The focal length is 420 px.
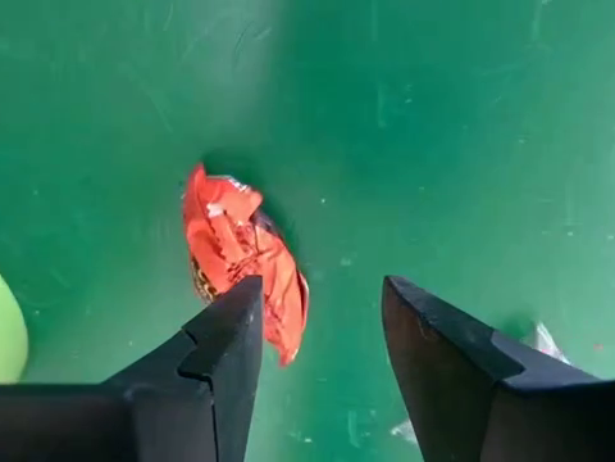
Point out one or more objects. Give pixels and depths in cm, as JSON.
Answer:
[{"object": "orange-red candy", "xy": [238, 254], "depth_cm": 13.0}]

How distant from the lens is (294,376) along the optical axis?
6.88 inches

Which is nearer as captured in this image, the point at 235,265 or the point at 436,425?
the point at 436,425

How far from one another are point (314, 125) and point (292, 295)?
57 millimetres

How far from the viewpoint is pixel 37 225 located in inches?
5.69

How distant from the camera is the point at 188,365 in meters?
0.063

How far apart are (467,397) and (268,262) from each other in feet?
0.260

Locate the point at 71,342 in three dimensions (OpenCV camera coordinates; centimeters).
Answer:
(-9.6, 4.5, 16.6)

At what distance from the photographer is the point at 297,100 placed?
0.425 feet

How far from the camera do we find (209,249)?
0.129m

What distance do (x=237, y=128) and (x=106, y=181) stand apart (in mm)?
49

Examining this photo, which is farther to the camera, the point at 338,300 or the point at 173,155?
the point at 338,300

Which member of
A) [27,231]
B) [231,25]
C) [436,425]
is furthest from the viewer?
[27,231]

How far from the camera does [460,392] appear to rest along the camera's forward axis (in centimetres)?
7.0

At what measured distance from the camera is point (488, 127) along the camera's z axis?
0.440 feet

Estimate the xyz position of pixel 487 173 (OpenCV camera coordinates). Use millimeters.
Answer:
(60, -19, 140)

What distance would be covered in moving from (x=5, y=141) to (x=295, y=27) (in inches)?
3.96

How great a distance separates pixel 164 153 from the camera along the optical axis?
0.443ft
